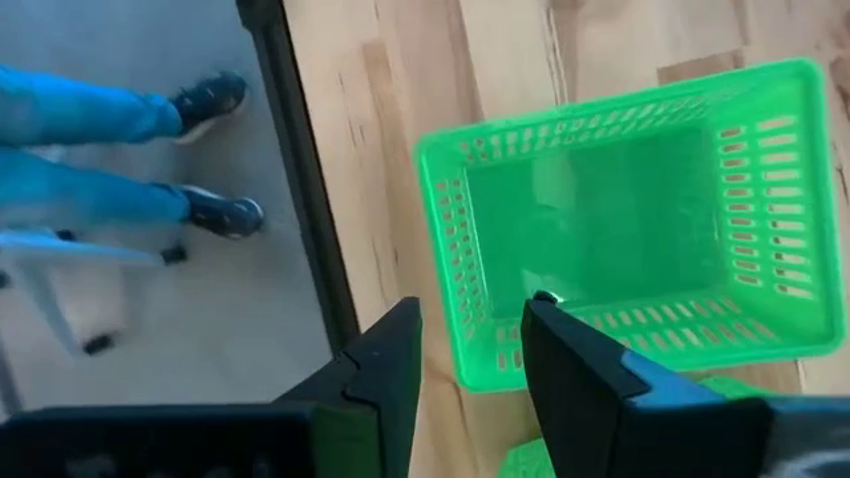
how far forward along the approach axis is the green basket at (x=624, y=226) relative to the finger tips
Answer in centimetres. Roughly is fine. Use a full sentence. Moving straight along its axis, the tool tip reaches the level of the green basket at (x=624, y=226) after 12 centimeters.
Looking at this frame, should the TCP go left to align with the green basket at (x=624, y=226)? No
